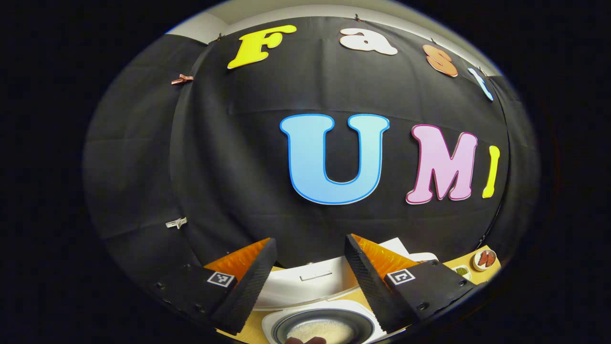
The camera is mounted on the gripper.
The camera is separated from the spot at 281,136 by 46.2 cm.
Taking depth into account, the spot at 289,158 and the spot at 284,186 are 10.3 cm apart.
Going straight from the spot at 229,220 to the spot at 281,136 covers 42.8 cm.
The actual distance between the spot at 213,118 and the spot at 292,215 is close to 50.0 cm.
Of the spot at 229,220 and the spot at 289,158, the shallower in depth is the spot at 289,158.
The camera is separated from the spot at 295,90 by 42.5 cm.
